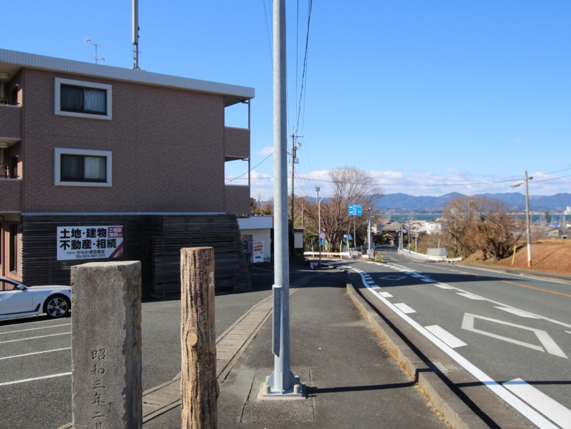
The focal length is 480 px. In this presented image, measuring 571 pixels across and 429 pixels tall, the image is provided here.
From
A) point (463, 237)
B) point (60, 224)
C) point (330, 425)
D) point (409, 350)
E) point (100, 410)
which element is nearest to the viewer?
point (100, 410)

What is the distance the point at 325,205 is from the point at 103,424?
221ft

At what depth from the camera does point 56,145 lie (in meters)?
18.1

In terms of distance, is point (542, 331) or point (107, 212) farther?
point (107, 212)

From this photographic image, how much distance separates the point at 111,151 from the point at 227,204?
5.89 m

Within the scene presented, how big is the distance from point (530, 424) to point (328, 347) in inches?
148

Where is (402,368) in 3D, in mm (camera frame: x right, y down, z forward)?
(1712, 2250, 6993)

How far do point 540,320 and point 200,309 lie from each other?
33.1 ft

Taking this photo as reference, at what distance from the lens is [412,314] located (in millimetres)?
12129

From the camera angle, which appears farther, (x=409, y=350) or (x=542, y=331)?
(x=542, y=331)

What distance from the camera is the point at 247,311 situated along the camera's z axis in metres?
13.0

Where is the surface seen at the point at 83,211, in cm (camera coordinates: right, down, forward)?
(-794, -11, 1877)

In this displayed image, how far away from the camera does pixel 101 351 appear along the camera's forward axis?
11.0 ft

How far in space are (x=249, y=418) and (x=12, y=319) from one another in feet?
38.9

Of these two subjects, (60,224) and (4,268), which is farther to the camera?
(4,268)

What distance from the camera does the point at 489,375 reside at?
270 inches

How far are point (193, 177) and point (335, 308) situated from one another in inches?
431

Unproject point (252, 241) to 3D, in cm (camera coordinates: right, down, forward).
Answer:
(-243, 204, 3552)

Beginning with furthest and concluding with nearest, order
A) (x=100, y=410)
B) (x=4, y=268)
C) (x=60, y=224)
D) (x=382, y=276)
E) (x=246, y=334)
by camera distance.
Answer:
1. (x=382, y=276)
2. (x=4, y=268)
3. (x=60, y=224)
4. (x=246, y=334)
5. (x=100, y=410)

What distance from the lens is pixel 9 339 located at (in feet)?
34.9

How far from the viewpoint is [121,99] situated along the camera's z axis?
64.3ft

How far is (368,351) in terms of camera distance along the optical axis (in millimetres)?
8082

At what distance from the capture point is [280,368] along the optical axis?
590 cm
